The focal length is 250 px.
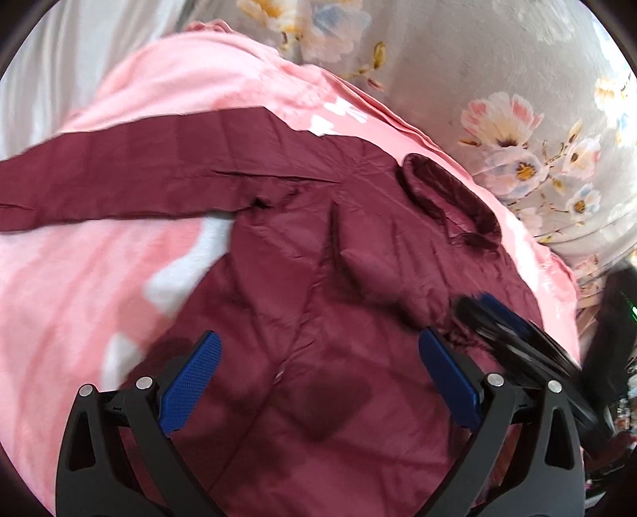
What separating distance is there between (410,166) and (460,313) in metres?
0.298

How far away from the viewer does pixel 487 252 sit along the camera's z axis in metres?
0.359

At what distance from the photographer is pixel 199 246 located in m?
0.184

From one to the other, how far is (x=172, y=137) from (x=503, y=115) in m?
0.619

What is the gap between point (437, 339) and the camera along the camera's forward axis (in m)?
0.093

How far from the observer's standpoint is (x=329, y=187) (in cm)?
27.1

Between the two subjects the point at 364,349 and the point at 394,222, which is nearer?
the point at 364,349

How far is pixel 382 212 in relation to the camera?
0.290m

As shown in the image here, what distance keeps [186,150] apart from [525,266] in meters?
0.734

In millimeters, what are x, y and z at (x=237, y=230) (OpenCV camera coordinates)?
(-63, -22, 185)

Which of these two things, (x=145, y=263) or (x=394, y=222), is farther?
(x=394, y=222)

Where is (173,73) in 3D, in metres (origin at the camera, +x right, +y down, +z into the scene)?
(-0.224, -0.286, 0.247)

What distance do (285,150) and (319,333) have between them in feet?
0.680

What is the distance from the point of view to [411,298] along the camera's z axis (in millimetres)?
221

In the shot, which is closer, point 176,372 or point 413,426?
point 176,372

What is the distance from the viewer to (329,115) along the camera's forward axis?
16.20 inches

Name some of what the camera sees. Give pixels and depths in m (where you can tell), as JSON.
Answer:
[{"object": "pink blanket", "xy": [80, 278]}, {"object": "dark maroon quilted puffer jacket", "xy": [319, 302], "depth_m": 0.182}]

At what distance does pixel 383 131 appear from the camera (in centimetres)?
46.3
